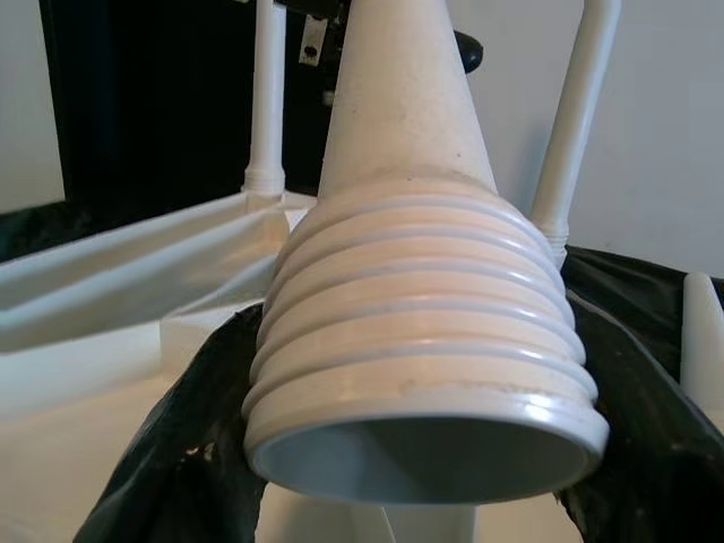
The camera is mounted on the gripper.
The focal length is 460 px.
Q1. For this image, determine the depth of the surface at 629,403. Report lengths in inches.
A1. 2.4 inches

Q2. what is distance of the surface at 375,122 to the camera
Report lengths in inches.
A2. 3.2 inches

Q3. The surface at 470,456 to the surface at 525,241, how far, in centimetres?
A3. 3.6 centimetres

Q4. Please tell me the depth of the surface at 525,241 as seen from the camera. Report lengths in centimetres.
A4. 6.7 centimetres

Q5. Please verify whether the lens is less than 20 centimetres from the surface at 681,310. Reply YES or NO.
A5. NO

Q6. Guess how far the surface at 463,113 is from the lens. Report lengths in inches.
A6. 3.3 inches

